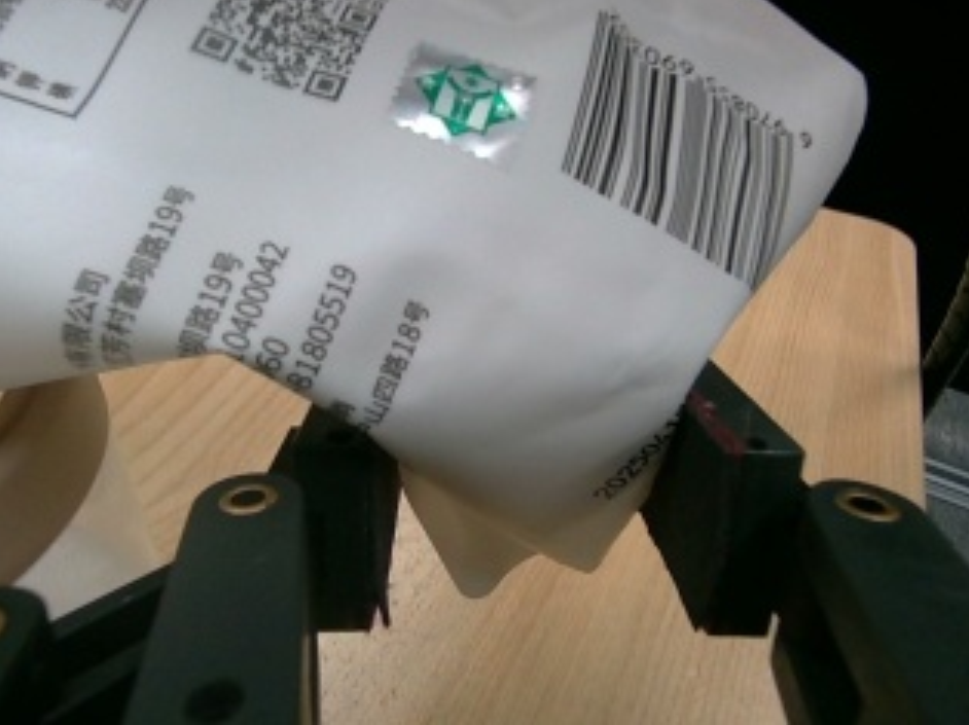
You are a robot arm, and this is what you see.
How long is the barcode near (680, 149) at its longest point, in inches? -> That's around 1.1 in.
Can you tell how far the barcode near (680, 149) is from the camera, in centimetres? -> The depth is 8.0 cm.
